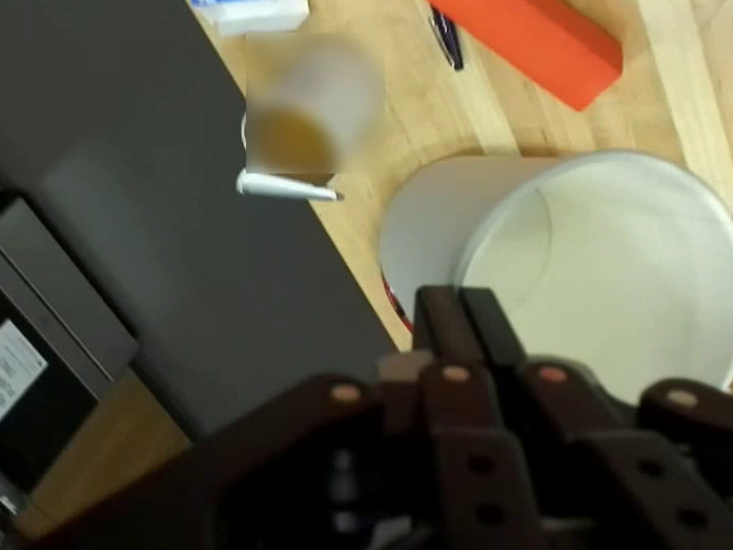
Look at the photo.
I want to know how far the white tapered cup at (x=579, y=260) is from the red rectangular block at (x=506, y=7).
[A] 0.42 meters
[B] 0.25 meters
[B] 0.25 meters
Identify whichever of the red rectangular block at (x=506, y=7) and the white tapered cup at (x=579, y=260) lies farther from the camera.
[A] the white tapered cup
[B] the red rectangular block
[B] the red rectangular block
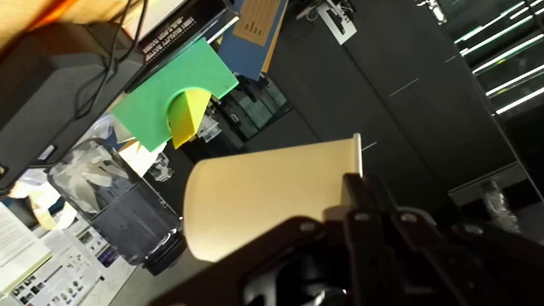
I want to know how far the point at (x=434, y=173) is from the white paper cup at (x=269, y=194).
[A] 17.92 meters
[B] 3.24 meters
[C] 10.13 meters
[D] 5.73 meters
[D] 5.73 meters
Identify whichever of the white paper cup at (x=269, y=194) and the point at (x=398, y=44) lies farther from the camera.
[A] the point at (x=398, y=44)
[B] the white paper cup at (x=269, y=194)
[A] the point at (x=398, y=44)
